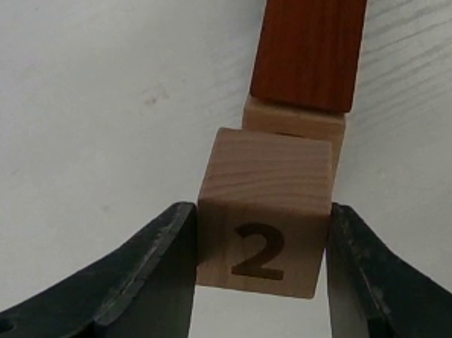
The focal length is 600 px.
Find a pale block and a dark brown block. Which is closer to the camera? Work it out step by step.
Pale block: pixel (265, 194), depth ≈ 13.9 cm
Dark brown block: pixel (309, 47), depth ≈ 17.2 cm
Compare the depths: 13.9 < 17.2
Closer: pale block
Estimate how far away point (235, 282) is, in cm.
14.9
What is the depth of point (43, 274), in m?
0.287
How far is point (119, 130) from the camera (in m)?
0.243
